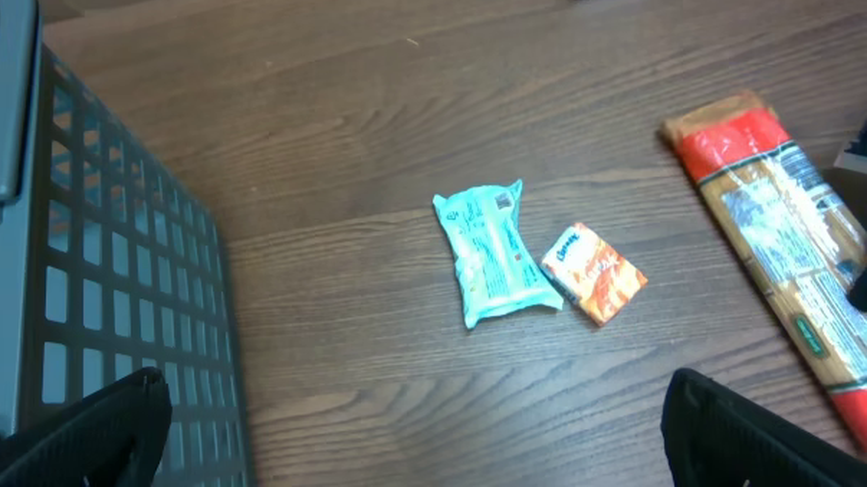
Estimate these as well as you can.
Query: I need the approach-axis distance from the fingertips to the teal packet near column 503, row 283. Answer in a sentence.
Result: The axial distance from the jaws to the teal packet near column 503, row 283 is 262 mm.
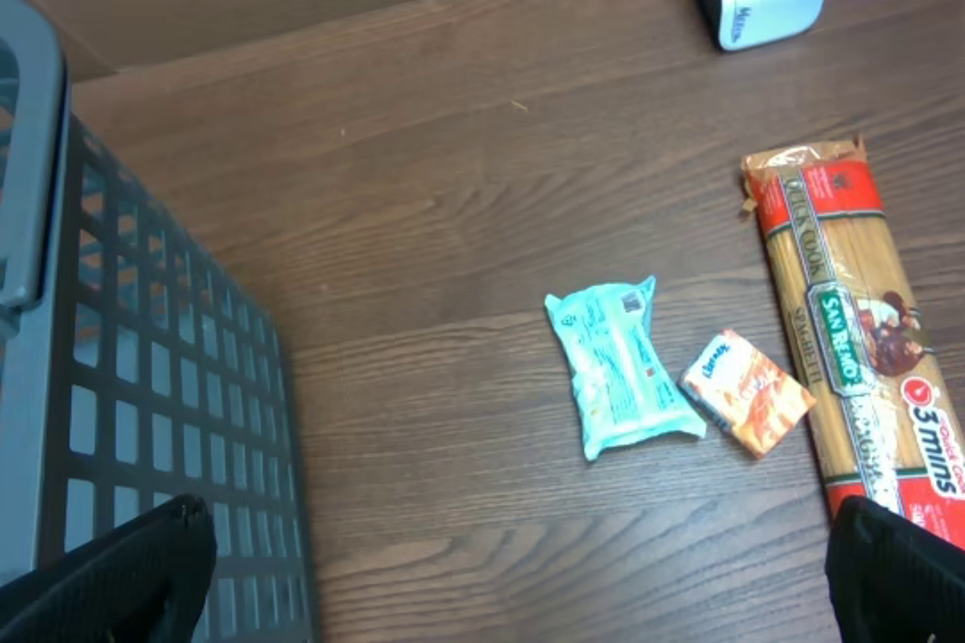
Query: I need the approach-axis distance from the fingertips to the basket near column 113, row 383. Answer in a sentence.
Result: The axial distance from the jaws to the basket near column 113, row 383 is 131 mm.
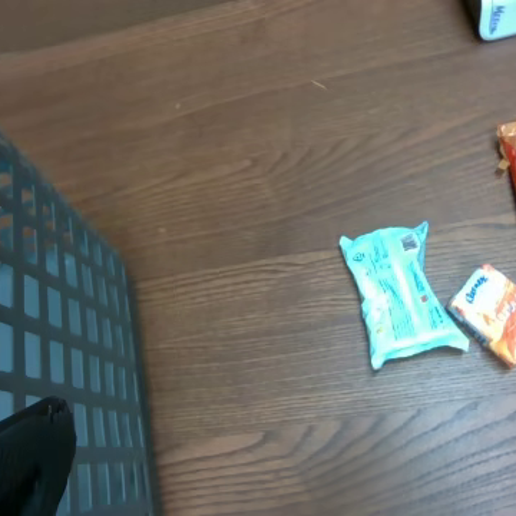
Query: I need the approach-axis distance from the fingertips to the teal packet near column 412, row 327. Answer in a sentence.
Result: The axial distance from the jaws to the teal packet near column 412, row 327 is 255 mm.
